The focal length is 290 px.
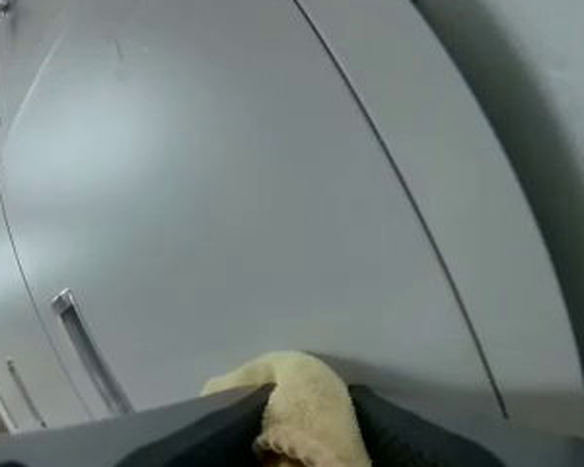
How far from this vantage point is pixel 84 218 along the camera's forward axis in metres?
0.153

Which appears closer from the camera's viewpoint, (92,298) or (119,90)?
(119,90)

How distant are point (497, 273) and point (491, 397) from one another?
48 millimetres

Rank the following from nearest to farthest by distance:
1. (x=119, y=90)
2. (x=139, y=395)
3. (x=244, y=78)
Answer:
(x=244, y=78)
(x=119, y=90)
(x=139, y=395)

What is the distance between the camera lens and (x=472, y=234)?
0.079 meters

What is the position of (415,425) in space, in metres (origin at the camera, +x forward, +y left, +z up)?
(0.070, -0.035, -0.055)

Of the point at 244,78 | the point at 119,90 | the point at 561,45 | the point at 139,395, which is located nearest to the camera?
the point at 561,45

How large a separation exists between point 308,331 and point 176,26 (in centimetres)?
13.9

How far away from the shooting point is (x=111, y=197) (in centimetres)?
13.9

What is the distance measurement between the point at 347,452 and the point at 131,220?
0.441ft

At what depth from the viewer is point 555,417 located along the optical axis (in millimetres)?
72

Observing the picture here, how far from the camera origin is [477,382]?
0.083 meters

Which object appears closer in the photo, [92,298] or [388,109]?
[388,109]

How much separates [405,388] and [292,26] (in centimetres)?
13.6

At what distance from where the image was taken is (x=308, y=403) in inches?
3.63

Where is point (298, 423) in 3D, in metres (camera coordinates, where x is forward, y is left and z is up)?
(0.087, -0.001, -0.063)

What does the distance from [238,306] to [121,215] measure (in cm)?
7.7

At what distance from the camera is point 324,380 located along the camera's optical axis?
100 millimetres

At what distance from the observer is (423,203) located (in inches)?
3.31

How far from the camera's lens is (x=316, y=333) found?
105 millimetres

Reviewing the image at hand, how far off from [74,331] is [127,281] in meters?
0.091

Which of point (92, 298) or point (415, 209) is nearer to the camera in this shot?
point (415, 209)

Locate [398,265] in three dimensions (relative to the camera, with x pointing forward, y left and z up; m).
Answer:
(0.090, -0.034, -0.010)
